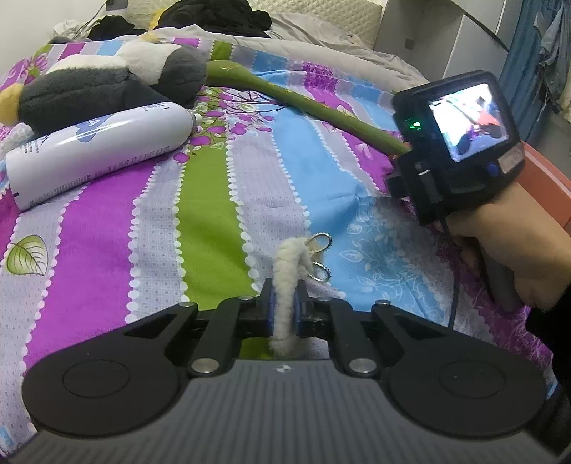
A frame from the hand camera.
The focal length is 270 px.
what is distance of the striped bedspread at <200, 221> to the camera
About 19.5 centimetres.
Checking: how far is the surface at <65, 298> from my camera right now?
About 12.1 centimetres.
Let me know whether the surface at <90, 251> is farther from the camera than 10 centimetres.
Yes.
